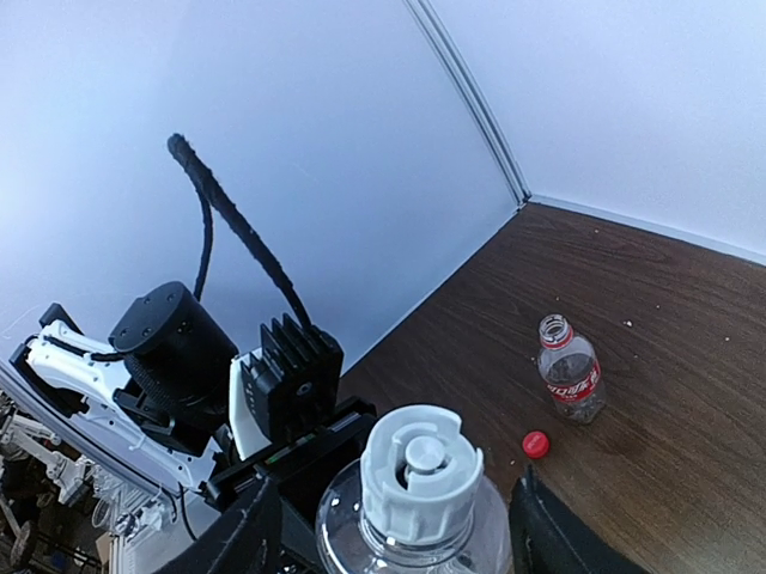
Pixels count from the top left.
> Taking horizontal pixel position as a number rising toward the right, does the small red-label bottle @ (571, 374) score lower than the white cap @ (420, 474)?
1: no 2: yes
1
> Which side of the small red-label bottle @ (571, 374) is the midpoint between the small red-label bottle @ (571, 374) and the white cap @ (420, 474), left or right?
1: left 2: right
1
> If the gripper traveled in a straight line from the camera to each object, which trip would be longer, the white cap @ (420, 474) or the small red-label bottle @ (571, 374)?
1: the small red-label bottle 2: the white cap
1
